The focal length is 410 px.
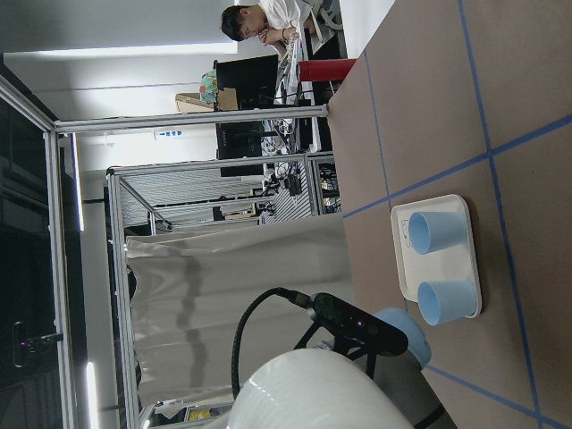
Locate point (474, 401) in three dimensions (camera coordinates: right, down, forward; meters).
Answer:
(0.344, 0.347, 0.759)

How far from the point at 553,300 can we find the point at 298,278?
144.1 centimetres

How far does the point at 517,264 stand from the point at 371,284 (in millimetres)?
639

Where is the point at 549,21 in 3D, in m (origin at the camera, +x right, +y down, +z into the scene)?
(0.325, -0.237, 0.509)

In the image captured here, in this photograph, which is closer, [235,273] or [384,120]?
[384,120]

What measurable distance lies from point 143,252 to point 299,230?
0.716 metres

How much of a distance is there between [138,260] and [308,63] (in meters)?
1.141

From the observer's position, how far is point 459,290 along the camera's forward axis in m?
0.697

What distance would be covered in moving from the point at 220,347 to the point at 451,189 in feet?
4.623

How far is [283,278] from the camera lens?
193.5cm

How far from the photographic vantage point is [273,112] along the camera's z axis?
1.415 m

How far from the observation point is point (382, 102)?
39.97 inches

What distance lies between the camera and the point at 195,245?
1.886 meters

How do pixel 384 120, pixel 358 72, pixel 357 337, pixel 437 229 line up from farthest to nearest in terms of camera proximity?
pixel 358 72
pixel 384 120
pixel 437 229
pixel 357 337

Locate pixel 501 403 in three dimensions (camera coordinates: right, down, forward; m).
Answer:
(0.355, 0.315, 0.681)

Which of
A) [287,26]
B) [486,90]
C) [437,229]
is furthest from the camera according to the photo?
[287,26]

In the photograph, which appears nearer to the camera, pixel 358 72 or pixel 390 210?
pixel 390 210

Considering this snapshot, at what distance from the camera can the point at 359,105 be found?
116.5cm

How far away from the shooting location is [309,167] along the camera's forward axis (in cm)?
206.4

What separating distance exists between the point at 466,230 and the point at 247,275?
1.328m

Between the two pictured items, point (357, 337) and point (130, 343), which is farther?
point (130, 343)

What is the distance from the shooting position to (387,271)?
3.599 feet

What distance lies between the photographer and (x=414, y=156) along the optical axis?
2.910ft
